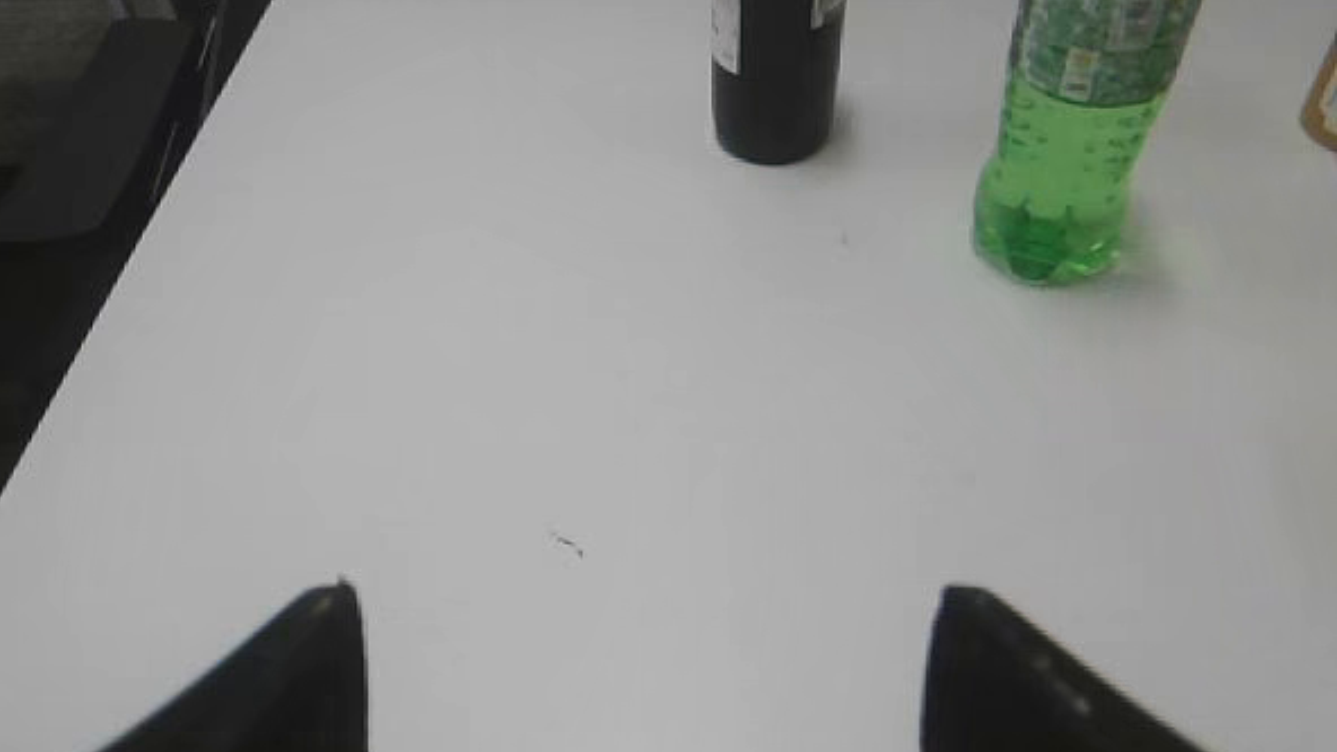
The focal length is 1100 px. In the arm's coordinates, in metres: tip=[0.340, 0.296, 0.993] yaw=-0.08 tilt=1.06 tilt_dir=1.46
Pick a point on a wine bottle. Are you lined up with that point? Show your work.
Wine bottle: at (778, 1)
Where the gripper would land if lowered straight down: below the image
Gap right in the image ≈ 0.069 m
Gap up in the image ≈ 0.367 m
Image right, in the arm's axes = (cos(yaw), sin(yaw)) = (cos(-0.08), sin(-0.08)) = (0.997, -0.080)
Image up, in the arm's axes = (-sin(yaw), cos(yaw)) = (0.080, 0.997)
Move = gap right * image right + gap up * image up = 0.069 * (0.997, -0.080) + 0.367 * (0.080, 0.997) = (0.098, 0.360) m
Goal = tip + move = (0.340, 0.296) + (0.098, 0.360) = (0.438, 0.656) m
Distance to move = sqrt(0.098^2 + 0.360^2) = 0.373 m
Lined up (within 0.02 m)? 0.373 >= 0.02, so no
